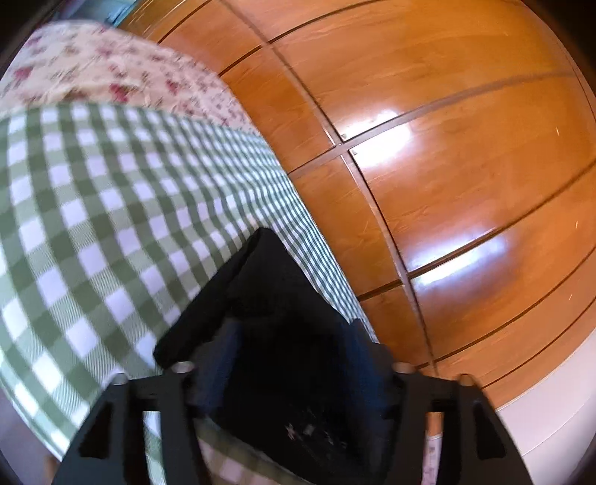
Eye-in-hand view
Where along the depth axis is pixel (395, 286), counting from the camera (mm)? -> about 576 mm
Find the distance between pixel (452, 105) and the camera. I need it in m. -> about 0.360 m
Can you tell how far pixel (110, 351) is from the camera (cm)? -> about 7.3 cm
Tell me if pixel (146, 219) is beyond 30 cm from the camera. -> no
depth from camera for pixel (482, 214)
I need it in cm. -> about 44.2 cm
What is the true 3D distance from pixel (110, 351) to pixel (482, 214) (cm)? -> about 70.5 cm
